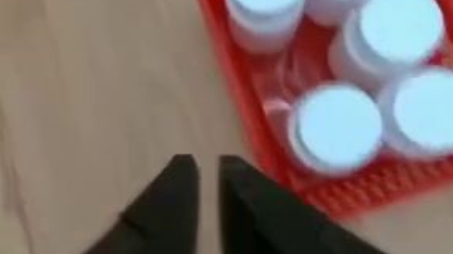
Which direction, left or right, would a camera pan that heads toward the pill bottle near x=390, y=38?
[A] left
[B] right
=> B
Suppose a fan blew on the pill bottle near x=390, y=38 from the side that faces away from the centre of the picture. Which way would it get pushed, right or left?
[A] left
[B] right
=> A
